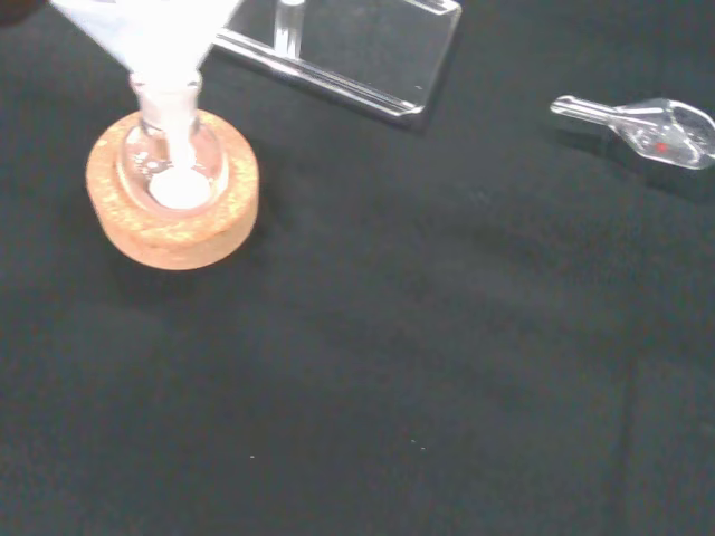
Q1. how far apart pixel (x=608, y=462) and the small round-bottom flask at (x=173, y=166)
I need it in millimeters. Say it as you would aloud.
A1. Two hundred fifty-two millimetres.

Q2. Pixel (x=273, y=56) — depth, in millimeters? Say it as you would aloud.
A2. Four hundred five millimetres.

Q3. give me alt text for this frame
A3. Lab glassware on a dark cloth, with a funnel set in a flask on a cork ring.

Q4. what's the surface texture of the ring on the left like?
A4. speckled, grainy cork

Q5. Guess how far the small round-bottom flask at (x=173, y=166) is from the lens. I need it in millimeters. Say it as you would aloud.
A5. Three hundred sixteen millimetres.

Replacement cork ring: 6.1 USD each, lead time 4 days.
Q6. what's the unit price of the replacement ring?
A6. 6.1 USD

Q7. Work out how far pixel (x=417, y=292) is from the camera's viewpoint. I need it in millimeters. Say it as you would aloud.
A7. Three hundred fifty-seven millimetres.

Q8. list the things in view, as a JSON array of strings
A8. ["funnel", "glass flask in ring", "cork ring", "clear plastic stand", "glass flask lying on its side", "black cloth"]

